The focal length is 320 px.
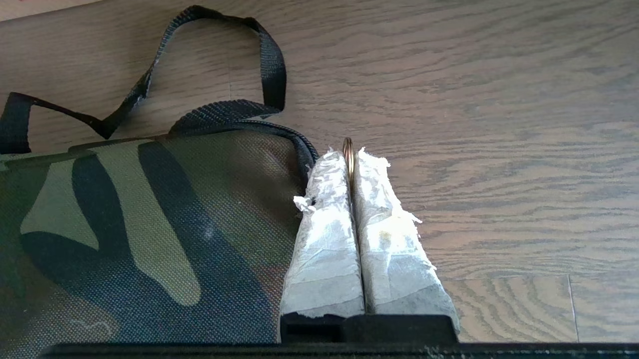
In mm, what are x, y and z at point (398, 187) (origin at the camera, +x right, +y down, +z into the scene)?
(79, 6, 327)

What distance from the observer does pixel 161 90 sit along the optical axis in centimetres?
38.5

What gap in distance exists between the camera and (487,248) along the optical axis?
1.007 feet

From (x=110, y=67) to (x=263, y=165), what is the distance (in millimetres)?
363

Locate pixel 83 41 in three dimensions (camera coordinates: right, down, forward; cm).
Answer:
(-30.4, -18.0, 41.4)

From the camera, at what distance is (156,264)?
0.508 feet

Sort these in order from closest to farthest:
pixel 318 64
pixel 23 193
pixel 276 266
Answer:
pixel 276 266 < pixel 23 193 < pixel 318 64

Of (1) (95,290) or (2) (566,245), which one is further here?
(2) (566,245)

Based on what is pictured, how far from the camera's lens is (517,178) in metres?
0.311

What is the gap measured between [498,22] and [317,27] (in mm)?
190

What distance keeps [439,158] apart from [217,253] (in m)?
0.246

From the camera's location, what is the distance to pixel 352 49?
1.160 ft

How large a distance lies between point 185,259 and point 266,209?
45 mm

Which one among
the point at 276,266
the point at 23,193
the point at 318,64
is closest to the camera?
the point at 276,266

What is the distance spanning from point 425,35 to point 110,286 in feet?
1.148

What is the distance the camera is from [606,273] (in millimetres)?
289

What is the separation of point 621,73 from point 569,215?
0.145 metres

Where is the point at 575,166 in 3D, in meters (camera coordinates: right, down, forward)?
(0.241, -0.014, 0.304)

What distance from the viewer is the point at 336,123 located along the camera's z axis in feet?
1.136

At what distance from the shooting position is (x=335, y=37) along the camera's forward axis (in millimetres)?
359

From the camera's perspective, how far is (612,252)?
29.0 centimetres

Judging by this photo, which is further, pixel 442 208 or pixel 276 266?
pixel 442 208

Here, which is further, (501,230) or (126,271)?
(501,230)
